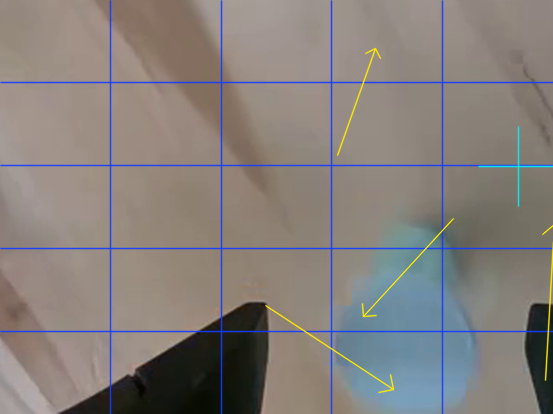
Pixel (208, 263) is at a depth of 194 mm.
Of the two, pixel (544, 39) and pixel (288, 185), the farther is pixel (288, 185).
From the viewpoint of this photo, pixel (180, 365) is 79 mm away.
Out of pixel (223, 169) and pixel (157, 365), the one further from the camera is pixel (223, 169).
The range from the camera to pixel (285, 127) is 179 mm.
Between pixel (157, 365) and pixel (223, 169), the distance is 111 mm.
